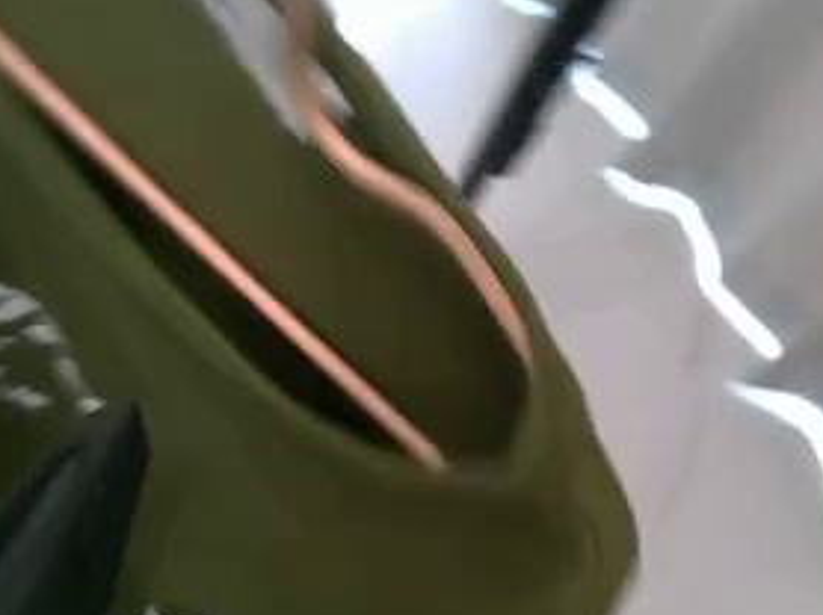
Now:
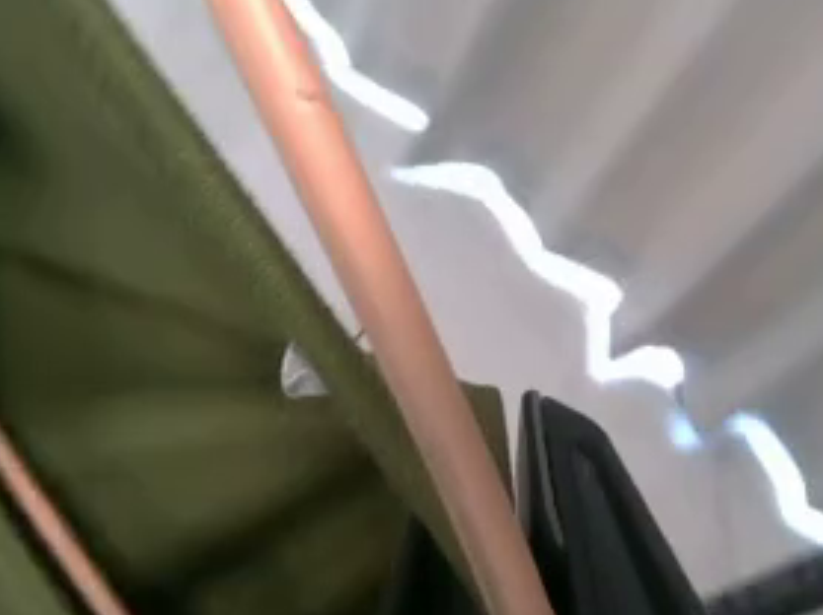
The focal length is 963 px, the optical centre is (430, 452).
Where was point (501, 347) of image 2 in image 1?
[787, 585]
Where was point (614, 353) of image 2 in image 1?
out of view
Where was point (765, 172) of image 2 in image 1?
out of view
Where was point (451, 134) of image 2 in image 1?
[801, 367]
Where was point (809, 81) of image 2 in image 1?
out of view
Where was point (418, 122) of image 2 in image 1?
[770, 346]
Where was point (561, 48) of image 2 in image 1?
out of view
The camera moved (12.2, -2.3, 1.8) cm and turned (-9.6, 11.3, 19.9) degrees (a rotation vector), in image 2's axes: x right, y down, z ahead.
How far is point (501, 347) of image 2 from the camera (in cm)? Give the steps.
Same point in image 1: (787, 585)
Lens distortion: small
With the camera's turn undone = (787, 585) rotated by (9.6, -11.3, -19.9) degrees = (582, 332)
Shift in x = 582 − 501 = 81 px
Pixels from centre = 582 − 430 = 152 px
Depth = (focal length × move right − pixels from centre × move ahead) ÷ shift = (963 × 12.2 − 152 × 1.8) ÷ 81 = (11748.6 − 273.6) ÷ 81 = 11475 ÷ 81 = 141.7 cm
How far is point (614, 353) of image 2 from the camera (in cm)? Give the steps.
Same point in image 1: out of view, so can't triangulate
Depth ≈ 143.2 cm
